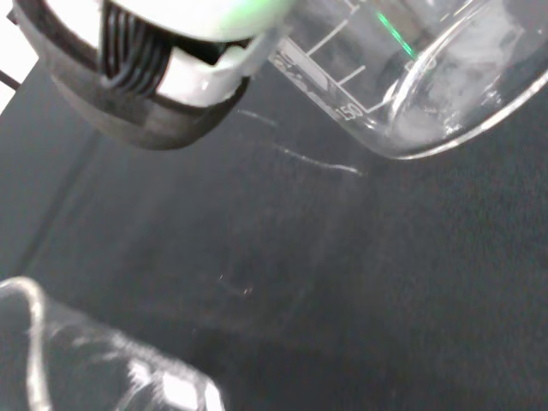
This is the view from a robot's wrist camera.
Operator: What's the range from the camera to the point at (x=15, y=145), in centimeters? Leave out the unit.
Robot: 52.0
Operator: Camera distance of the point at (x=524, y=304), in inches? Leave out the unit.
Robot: 7.4
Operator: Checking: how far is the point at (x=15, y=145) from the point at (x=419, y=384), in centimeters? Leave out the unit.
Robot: 46.8
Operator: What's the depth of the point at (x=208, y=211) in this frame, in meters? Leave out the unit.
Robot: 0.309
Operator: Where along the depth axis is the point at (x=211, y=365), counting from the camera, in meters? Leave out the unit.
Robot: 0.246
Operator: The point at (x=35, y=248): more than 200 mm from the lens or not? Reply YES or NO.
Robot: YES
